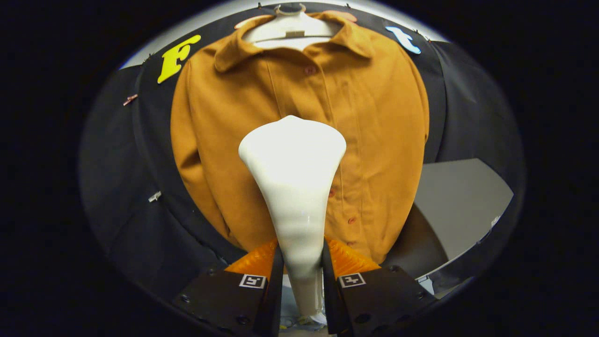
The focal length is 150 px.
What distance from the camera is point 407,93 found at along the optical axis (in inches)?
5.88

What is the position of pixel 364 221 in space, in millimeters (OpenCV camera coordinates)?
(107, 94, 242)

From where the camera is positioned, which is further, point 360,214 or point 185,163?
point 360,214

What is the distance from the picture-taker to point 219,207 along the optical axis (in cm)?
22.2

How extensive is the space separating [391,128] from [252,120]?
0.184m

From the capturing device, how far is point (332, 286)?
64mm

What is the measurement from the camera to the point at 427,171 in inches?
11.54

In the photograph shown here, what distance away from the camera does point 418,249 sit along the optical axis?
0.191 metres

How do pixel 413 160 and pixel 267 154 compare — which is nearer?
pixel 267 154

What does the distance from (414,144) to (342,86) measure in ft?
0.461

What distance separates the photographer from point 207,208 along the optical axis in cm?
22.7

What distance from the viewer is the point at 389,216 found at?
0.233 meters

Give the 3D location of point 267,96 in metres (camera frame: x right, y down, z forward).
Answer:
(-0.042, -0.106, 0.155)

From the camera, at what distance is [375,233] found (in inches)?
9.86

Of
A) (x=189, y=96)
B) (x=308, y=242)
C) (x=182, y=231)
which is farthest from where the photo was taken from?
(x=182, y=231)

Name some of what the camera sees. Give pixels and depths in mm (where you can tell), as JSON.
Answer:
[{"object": "shirt", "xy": [374, 121], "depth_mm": 172}, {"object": "garment steamer", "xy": [294, 187], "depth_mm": 109}, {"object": "pale hanger", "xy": [290, 28]}, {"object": "dark booth wall", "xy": [140, 187]}]

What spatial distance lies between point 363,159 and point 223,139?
0.188m

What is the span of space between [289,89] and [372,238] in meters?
0.315
